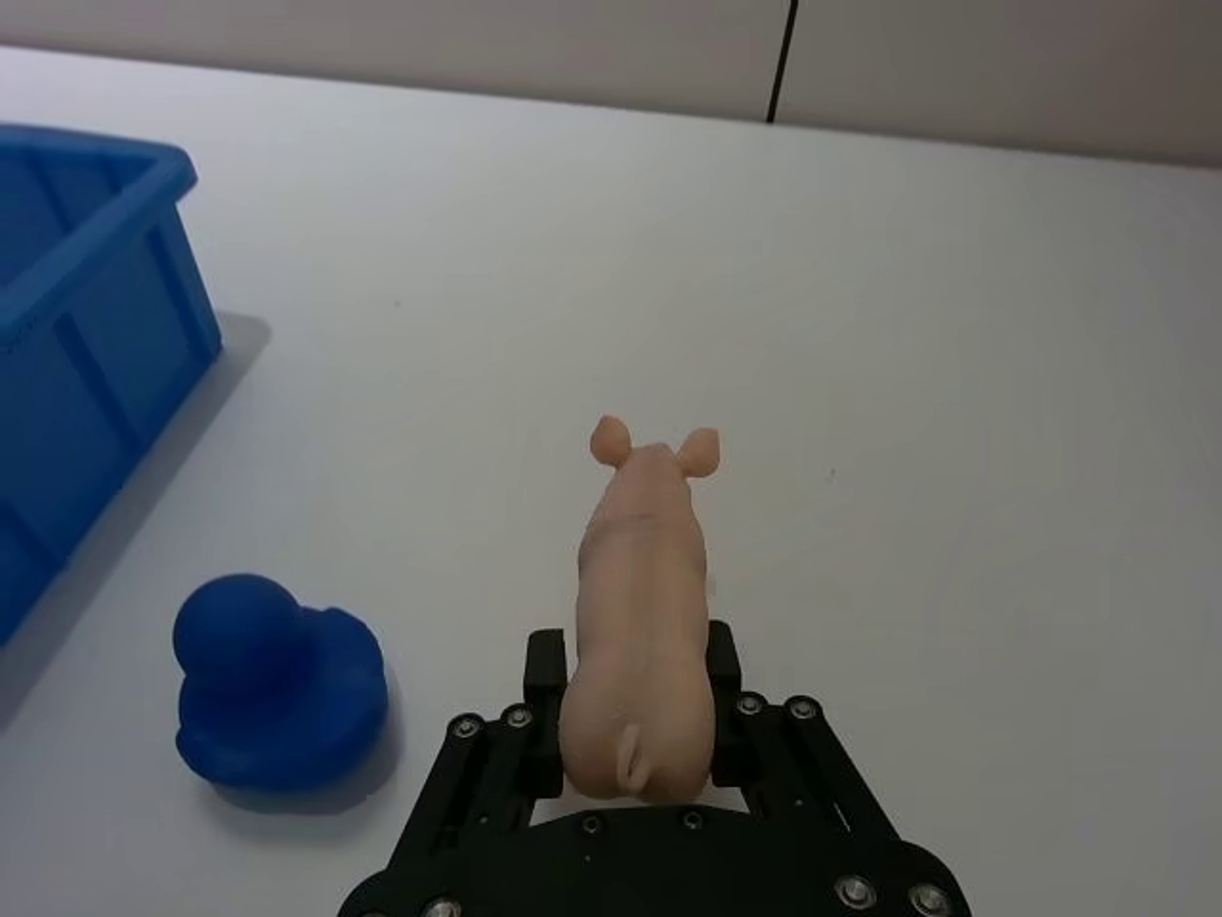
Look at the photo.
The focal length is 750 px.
### The rounded blue toy seen at (281,702): how wide?
About 42 millimetres

### What's the camera depth reading for the rounded blue toy seen at (281,702)?
About 160 millimetres

